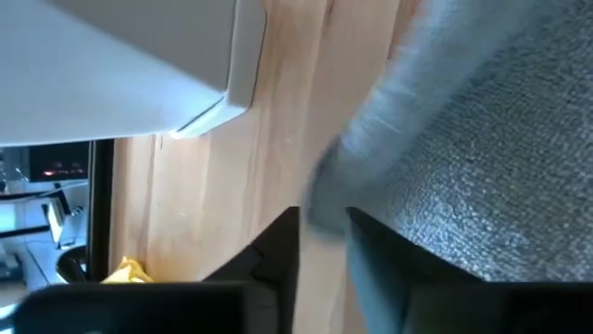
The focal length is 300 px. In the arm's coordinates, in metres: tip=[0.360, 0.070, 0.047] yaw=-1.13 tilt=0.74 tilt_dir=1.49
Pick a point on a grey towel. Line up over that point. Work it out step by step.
Grey towel: pixel (458, 158)
Going straight down, the gripper lands at: (386, 206)
Offset right in the image ≈ 0.033 m
Offset up in the image ≈ 0.024 m
Image right, in the arm's axes = (cos(yaw), sin(yaw)) = (cos(-1.13), sin(-1.13)) = (0.427, -0.904)
Image up, in the arm's axes = (-sin(yaw), cos(yaw)) = (0.904, 0.427)
Move = offset right * image right + offset up * image up = 0.033 * (0.427, -0.904) + 0.024 * (0.904, 0.427) = (0.036, -0.020) m
Target = tip + move = (0.360, 0.070) + (0.036, -0.020) = (0.396, 0.050) m
Distance to move = sqrt(0.036^2 + (-0.020)^2) = 0.041 m
Lined up already (within 0.02 m)? 0.041 >= 0.02, so no
